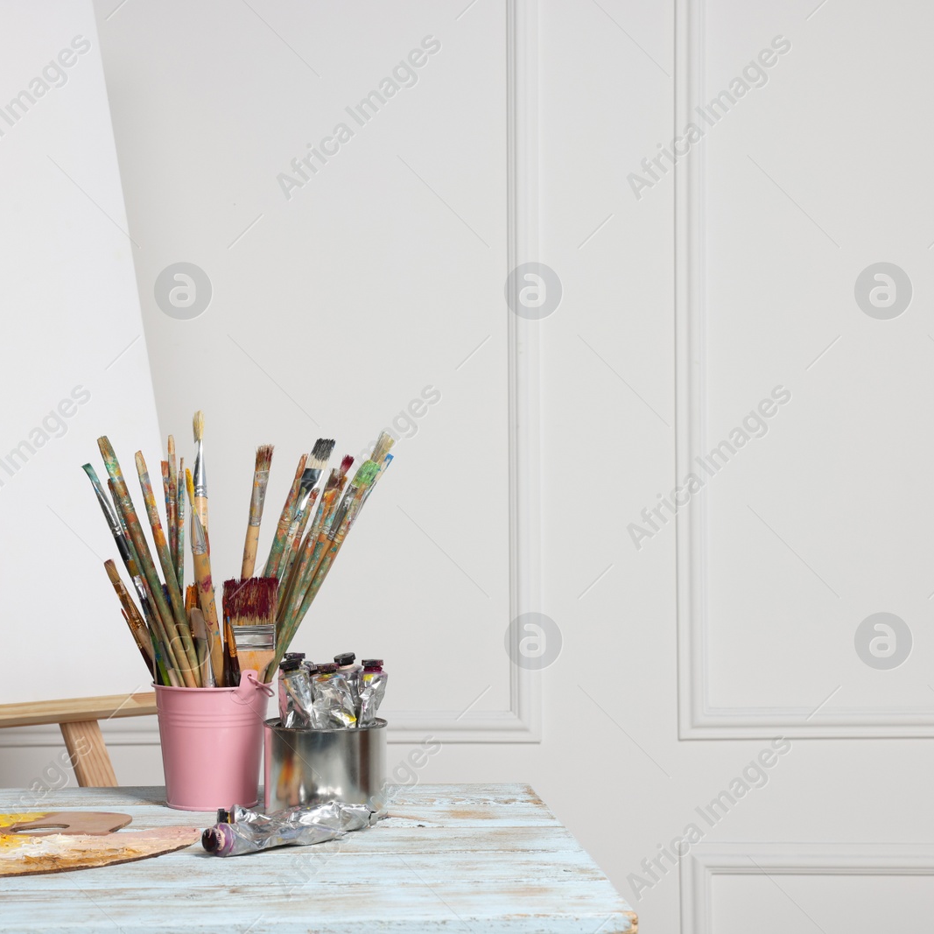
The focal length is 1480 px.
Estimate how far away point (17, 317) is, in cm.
156.8
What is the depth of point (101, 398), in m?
1.601
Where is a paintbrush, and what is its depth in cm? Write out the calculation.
Pixel: (148, 562)
Edges: (100, 438), (195, 685)
Span in the image = sqrt((195 - 100)^2 + (685 - 438)^2) = 265 px
Actual span: about 23.1 cm
Depth = focal length * actual span / span in the image = 1480 * 23.1 / 265 = 129.0 cm
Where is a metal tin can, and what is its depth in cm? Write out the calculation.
Pixel: (326, 765)
Edges: (267, 769), (386, 762)
Span in the image = sqrt((386 - 267)^2 + (769 - 762)^2) = 119 px
Actual span: about 9.8 cm
Depth = focal length * actual span / span in the image = 1480 * 9.8 / 119 = 121.9 cm
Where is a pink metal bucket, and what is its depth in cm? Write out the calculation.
Pixel: (212, 744)
Edges: (201, 810), (243, 672)
Span in the image = sqrt((243 - 201)^2 + (810 - 672)^2) = 144 px
Actual span: about 12.3 cm
Depth = focal length * actual span / span in the image = 1480 * 12.3 / 144 = 126.4 cm
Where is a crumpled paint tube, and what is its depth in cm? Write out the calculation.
Pixel: (286, 826)
Edges: (204, 839), (386, 815)
Span in the image = sqrt((386 - 204)^2 + (839 - 815)^2) = 184 px
Actual span: about 14.4 cm
Depth = focal length * actual span / span in the image = 1480 * 14.4 / 184 = 115.8 cm
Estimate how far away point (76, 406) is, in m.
1.573
